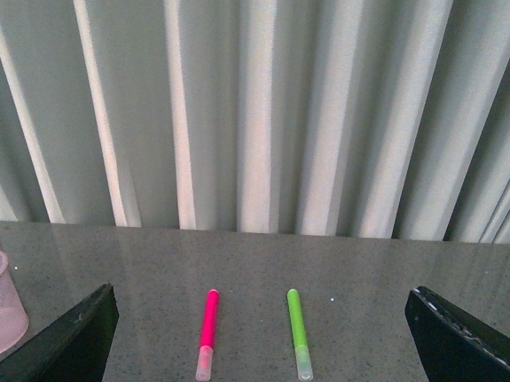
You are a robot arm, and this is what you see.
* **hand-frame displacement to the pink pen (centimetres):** left by 3 / down by 26 / forward by 25
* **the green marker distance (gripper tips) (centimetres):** 36
